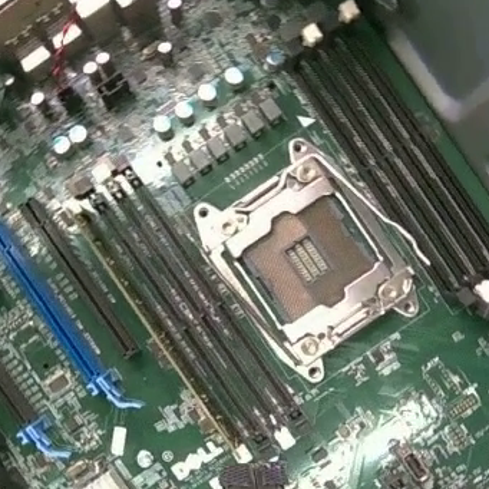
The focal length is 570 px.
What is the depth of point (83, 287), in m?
0.271
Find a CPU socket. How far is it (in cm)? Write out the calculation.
Position in the image: (307, 258)
Edge pixels: (261, 185), (360, 327)
Size in the image = sqrt((360 - 261)^2 + (327 - 185)^2) = 173 px
True size ≈ 8.4 cm
Depth = focal length * true size / size in the image = 570 * 8.4 / 173 = 27.7 cm
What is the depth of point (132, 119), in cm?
27.8
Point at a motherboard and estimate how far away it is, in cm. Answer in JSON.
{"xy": [218, 251], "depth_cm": 27.6}
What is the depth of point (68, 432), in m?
0.280
